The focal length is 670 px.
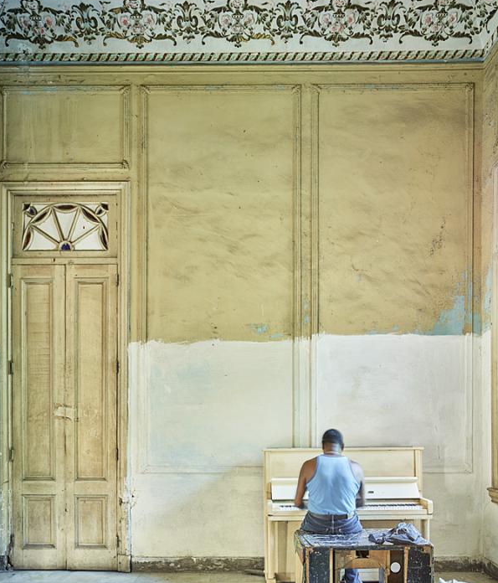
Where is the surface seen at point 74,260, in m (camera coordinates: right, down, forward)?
(-1.48, -0.26, 5.68)

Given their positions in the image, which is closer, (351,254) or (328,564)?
(328,564)

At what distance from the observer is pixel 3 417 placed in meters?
5.57

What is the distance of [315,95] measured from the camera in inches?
228

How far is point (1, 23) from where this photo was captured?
5699 mm

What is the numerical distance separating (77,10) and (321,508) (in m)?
4.47

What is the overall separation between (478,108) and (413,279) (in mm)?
1577

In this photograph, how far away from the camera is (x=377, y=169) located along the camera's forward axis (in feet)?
18.9

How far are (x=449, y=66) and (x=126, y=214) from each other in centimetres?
306

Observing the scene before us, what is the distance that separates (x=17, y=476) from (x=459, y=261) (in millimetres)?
4149

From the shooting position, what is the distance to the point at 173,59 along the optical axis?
579 cm

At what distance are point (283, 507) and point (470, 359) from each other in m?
2.04

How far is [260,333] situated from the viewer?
5.63 m

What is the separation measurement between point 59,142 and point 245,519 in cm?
356

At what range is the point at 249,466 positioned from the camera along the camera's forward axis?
552 cm

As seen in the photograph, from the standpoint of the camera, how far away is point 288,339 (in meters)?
5.63

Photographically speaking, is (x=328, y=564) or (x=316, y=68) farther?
(x=316, y=68)

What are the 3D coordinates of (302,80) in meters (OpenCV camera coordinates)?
(0.46, -1.82, 5.80)

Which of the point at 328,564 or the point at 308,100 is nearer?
the point at 328,564

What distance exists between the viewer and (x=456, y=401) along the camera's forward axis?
561 cm

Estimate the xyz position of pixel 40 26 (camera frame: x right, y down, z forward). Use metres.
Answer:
(-1.79, -2.27, 5.74)
